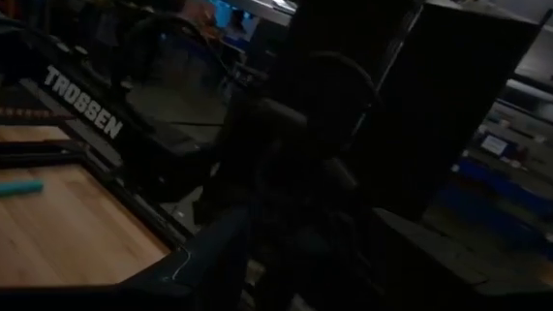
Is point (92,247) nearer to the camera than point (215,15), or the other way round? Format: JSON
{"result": "point (92,247)"}
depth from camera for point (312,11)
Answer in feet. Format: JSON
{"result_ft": 5.4}
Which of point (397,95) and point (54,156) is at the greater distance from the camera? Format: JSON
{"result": "point (397,95)"}
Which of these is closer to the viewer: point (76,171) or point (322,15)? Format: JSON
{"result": "point (76,171)"}
